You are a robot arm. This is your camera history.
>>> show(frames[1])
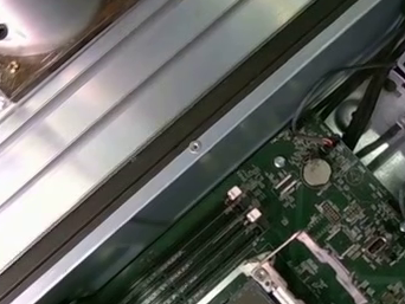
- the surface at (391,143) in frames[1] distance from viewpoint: 13.6 in.
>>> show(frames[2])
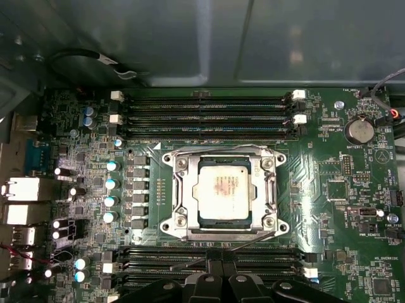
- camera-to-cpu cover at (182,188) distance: 8.0 in.
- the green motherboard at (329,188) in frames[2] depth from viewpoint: 8.0 in.
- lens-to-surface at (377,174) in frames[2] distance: 8.0 in.
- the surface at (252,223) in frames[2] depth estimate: 7.6 in.
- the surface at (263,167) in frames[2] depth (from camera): 7.9 in.
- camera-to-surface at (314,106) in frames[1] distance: 13.7 in.
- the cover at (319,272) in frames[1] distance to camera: 12.7 in.
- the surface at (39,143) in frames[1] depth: 15.4 in.
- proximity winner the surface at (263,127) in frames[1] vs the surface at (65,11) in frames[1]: The surface at (263,127) in frames[1].
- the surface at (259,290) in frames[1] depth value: 12.7 in.
